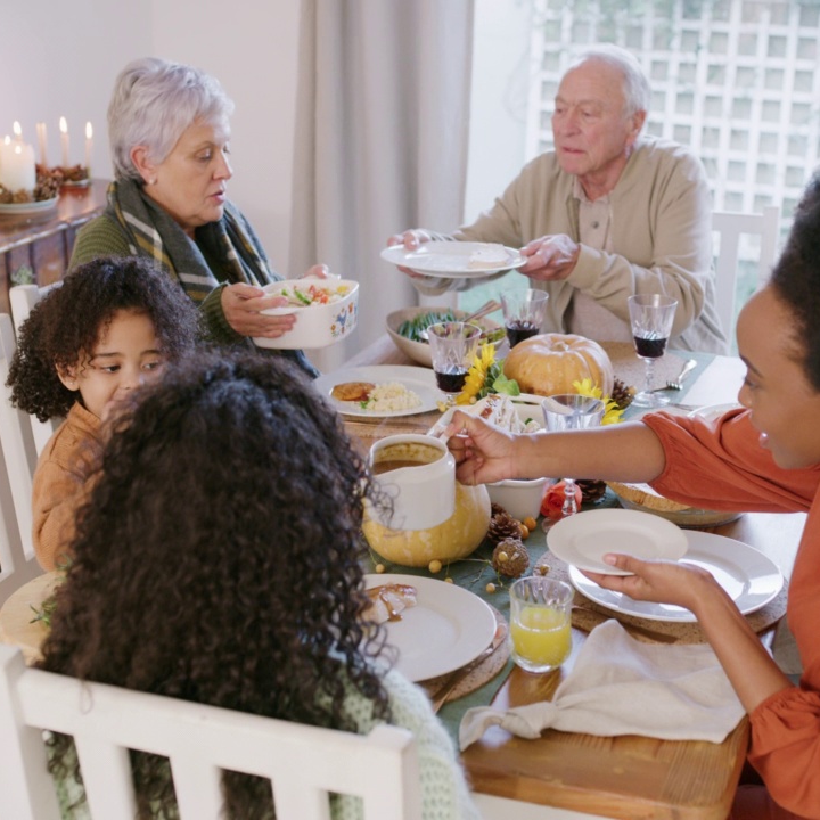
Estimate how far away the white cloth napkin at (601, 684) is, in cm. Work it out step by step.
Opposite edges: (463, 716), (744, 710)
Real size ≈ 29.3 cm
Apparent size = √((744 - 463)² + (716 - 710)²) = 281 px
Focal length ≈ 1220 px
Depth = focal length · real size / apparent size = 1220 · 29.3 / 281 = 127.2 cm
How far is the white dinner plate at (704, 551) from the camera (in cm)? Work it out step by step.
Opposite edges: (579, 592), (776, 565)
Real size ≈ 25.5 cm
Apparent size = √((776 - 579)² + (592 - 565)²) = 199 px
Depth = focal length · real size / apparent size = 1220 · 25.5 / 199 = 156.3 cm
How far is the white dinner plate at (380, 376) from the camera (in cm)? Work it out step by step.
Opposite edges: (323, 395), (438, 388)
Real size ≈ 21.6 cm
Apparent size = √((438 - 323)² + (395 - 388)²) = 115 px
Depth = focal length · real size / apparent size = 1220 · 21.6 / 115 = 229.1 cm
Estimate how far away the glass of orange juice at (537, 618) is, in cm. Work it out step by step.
Opposite edges: (541, 575), (538, 674)
Real size ≈ 10.8 cm
Apparent size = √((541 - 538)² + (674 - 575)²) = 99 px
Depth = focal length · real size / apparent size = 1220 · 10.8 / 99 = 133.1 cm
